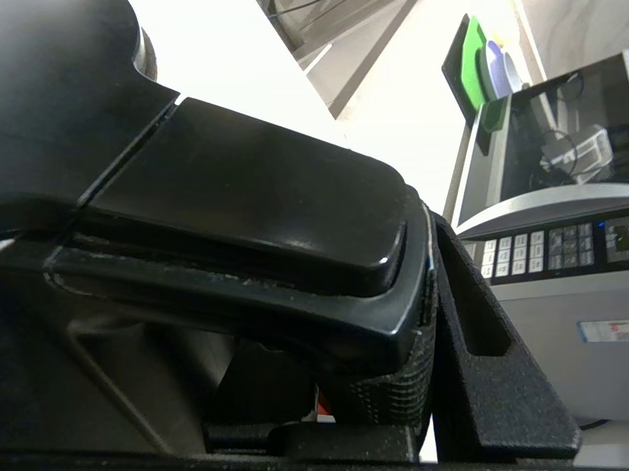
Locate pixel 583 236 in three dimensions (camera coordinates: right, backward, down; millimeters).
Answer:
(318, -478, 1)

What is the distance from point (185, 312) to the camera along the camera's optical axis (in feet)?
0.205

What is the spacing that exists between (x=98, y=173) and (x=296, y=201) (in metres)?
0.029

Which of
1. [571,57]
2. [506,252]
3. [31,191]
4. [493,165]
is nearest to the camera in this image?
[31,191]

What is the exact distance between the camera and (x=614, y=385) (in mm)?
559

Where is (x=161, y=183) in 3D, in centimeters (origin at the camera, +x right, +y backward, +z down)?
(-2.3, -6.5, -0.8)

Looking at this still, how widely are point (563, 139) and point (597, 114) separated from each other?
0.064 metres

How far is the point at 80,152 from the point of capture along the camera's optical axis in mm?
65

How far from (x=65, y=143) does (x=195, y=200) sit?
0.071 feet

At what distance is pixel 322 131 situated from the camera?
50.8 cm

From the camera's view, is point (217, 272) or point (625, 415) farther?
point (625, 415)

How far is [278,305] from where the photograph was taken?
61mm

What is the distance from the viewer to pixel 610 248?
44.8 cm

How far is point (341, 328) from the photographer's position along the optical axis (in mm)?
61

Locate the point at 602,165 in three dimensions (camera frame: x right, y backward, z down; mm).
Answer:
(376, -527, -91)

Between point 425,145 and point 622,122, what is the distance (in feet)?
0.916

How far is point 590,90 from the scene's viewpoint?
25.44 inches

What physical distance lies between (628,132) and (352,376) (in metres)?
0.650

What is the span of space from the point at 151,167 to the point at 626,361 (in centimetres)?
64.1

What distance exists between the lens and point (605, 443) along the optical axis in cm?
63.0

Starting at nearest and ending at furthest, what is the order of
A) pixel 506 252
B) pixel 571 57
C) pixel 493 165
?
pixel 506 252, pixel 493 165, pixel 571 57

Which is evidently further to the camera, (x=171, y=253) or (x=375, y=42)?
(x=375, y=42)

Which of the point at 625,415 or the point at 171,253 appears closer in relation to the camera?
the point at 171,253
